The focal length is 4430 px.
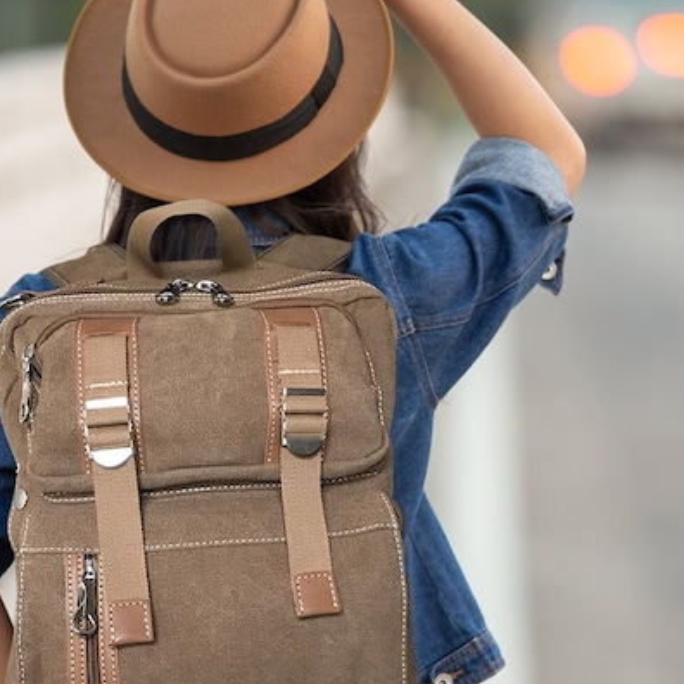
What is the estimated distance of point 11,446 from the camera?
4.49m

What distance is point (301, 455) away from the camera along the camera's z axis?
438 cm

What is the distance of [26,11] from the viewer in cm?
3927

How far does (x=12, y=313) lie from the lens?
4.45 metres

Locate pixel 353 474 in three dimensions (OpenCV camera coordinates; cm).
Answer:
(1, 13, 444)

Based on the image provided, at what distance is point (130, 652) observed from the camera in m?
4.27

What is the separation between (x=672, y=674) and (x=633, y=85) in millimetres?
44452

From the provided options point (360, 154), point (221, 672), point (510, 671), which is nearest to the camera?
point (221, 672)

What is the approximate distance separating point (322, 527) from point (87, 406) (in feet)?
0.85

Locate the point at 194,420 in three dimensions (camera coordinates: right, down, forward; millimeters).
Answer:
(-146, 78, 4366)

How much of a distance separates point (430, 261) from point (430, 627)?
490mm

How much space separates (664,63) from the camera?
58599 mm

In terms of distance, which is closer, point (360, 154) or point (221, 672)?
point (221, 672)

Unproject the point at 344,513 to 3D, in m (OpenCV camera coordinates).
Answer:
(0.00, 0.17, 4.42)

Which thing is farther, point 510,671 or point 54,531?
point 510,671

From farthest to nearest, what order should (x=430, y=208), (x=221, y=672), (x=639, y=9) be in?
(x=639, y=9)
(x=430, y=208)
(x=221, y=672)

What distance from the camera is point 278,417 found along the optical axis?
4.39 metres

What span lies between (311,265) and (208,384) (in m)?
0.39

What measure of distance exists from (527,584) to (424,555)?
10.3 m

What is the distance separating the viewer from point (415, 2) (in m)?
5.14

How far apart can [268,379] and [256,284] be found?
227 mm

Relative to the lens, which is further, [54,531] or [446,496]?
[446,496]

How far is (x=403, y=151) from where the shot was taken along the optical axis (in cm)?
5620
